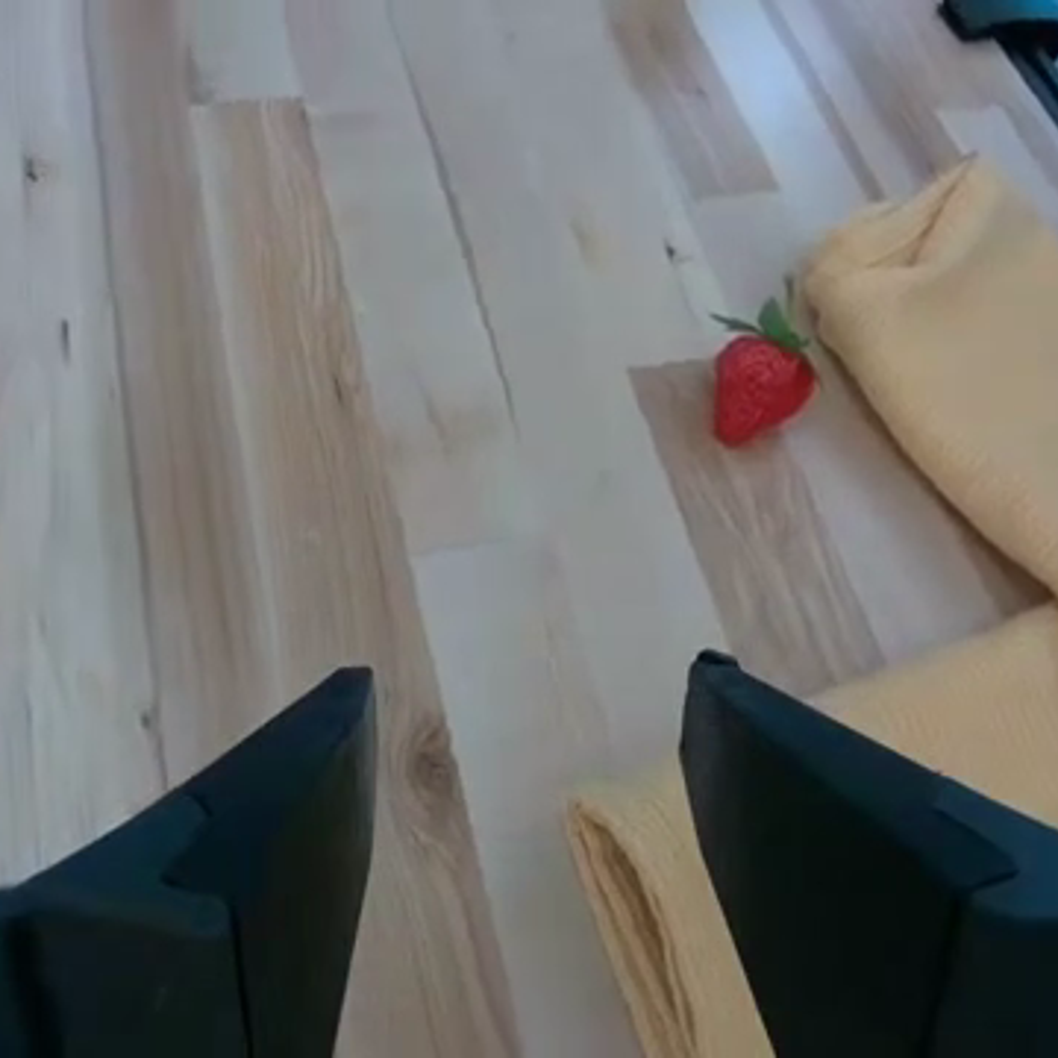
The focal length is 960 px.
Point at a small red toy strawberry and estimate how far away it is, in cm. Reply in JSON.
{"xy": [762, 368], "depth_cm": 29.7}
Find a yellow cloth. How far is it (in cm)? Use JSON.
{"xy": [1030, 715], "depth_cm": 26.7}
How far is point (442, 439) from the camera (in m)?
0.305
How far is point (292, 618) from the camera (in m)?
0.272
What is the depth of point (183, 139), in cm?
35.4
